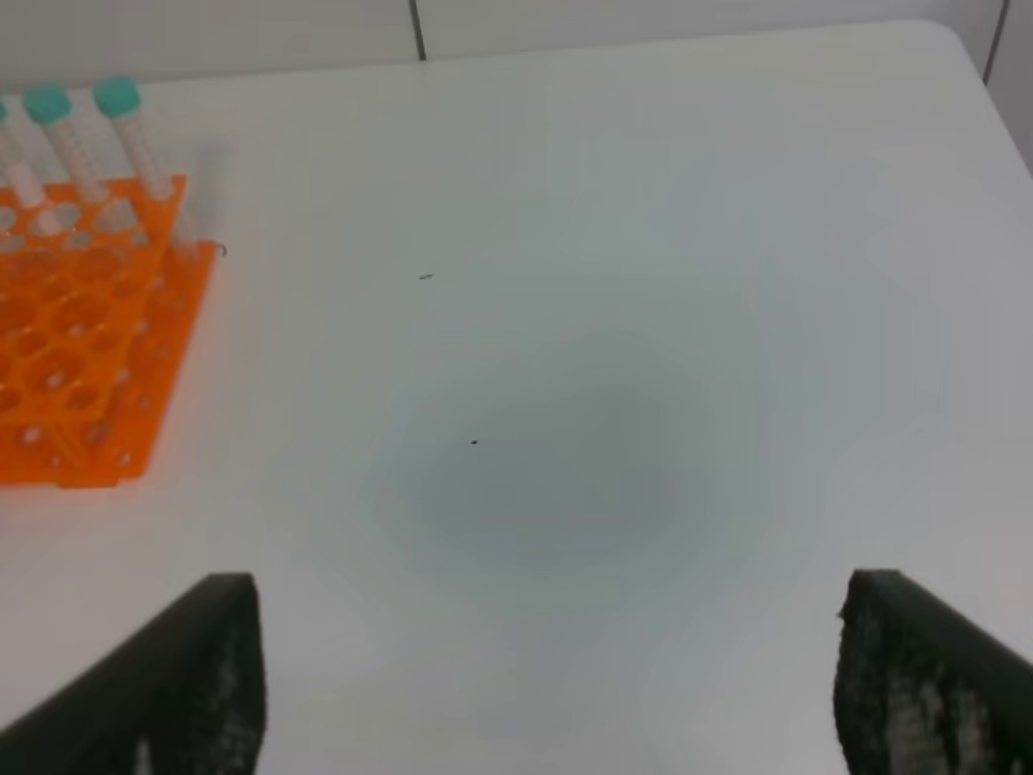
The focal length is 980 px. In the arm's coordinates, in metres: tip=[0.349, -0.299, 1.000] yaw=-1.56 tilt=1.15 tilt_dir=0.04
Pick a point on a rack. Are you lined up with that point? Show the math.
Rack: pixel (81, 357)
Where the gripper would land if it went straight down: below the picture
Gap right in the picture ≈ -0.206 m
Gap up in the picture ≈ 0.267 m
Picture right, in the arm's axes = (cos(yaw), sin(yaw)) = (cos(-1.56), sin(-1.56)) = (0.011, -1.000)
Picture up, in the arm's axes = (-sin(yaw), cos(yaw)) = (1.000, 0.011)
Move = gap right · picture right + gap up · picture up = -0.206 · (0.011, -1.000) + 0.267 · (1.000, 0.011) = (0.265, 0.209) m
Target = tip + move = (0.349, -0.299) + (0.265, 0.209) = (0.614, -0.090) m
Distance to move = √(0.265² + 0.209²) = 0.337 m
Lined up (within 0.02 m)? 0.337 ≥ 0.02, so no
